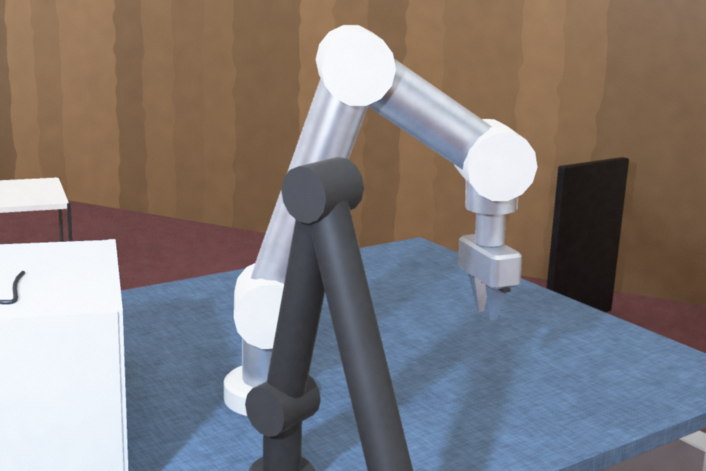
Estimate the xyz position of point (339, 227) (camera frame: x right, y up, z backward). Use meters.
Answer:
(-0.014, 0.008, -1.018)

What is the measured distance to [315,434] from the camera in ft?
4.36

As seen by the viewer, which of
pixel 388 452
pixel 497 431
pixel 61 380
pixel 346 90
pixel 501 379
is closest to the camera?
pixel 388 452

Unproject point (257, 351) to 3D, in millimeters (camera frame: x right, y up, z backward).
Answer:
(-133, -162, -1365)

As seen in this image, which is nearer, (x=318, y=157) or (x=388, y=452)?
(x=388, y=452)

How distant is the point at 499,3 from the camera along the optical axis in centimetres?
403.1

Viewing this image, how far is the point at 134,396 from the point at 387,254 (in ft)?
2.68

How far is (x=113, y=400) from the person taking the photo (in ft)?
3.61

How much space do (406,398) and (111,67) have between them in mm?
3844

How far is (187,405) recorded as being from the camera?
139.8 cm

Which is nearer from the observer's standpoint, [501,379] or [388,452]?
[388,452]

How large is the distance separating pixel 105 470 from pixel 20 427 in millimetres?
109

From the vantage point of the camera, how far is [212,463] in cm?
124.8

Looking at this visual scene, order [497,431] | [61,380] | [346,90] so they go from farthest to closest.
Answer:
[497,431]
[346,90]
[61,380]

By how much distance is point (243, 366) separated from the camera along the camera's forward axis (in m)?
1.40

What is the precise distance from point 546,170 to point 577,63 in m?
0.46

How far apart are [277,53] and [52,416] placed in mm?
3571

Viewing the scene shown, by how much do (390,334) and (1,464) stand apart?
0.75 m

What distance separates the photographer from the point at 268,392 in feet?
3.65

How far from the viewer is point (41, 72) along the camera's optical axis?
5.09 meters

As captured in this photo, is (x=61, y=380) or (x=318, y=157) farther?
(x=318, y=157)

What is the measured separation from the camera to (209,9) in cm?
459.0

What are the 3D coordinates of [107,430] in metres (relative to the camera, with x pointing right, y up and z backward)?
(-0.279, -0.221, -1.109)
